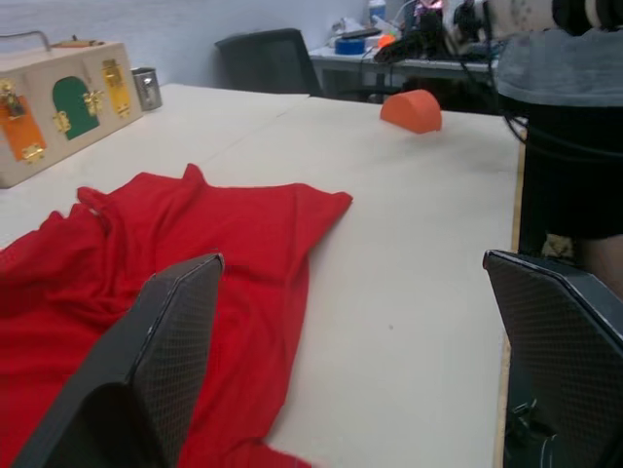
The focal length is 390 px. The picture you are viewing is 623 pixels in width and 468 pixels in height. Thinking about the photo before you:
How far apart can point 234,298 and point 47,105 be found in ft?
1.478

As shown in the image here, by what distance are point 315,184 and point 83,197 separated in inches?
9.94

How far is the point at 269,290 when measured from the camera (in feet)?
0.981

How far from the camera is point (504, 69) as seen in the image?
1.865ft

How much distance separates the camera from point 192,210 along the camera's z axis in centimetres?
41.2

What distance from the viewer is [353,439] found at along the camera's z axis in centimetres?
21.1

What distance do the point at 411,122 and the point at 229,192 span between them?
1.061 ft

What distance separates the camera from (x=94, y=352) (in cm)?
6.0

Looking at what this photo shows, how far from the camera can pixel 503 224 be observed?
38.0cm

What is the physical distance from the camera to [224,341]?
25.9cm

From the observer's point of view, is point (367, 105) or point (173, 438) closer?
point (173, 438)

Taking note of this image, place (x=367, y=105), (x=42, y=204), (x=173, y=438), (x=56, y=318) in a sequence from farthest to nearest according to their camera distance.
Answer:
(x=367, y=105)
(x=42, y=204)
(x=56, y=318)
(x=173, y=438)

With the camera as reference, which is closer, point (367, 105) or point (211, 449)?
point (211, 449)

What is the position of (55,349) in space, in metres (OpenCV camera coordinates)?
(-0.179, 0.082, 0.264)

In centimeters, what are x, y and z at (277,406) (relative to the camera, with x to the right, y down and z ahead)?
(-2.0, 10.0, 22.0)

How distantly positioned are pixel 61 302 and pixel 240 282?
138mm

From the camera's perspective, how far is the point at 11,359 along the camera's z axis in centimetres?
25.7

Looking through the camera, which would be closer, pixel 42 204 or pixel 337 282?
pixel 337 282

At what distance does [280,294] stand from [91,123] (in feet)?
1.676

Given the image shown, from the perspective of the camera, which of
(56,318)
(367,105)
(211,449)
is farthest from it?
(367,105)

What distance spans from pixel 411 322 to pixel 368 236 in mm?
110

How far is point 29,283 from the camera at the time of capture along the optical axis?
286mm

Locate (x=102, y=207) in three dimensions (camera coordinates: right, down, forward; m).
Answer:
(-0.204, -0.025, 0.370)
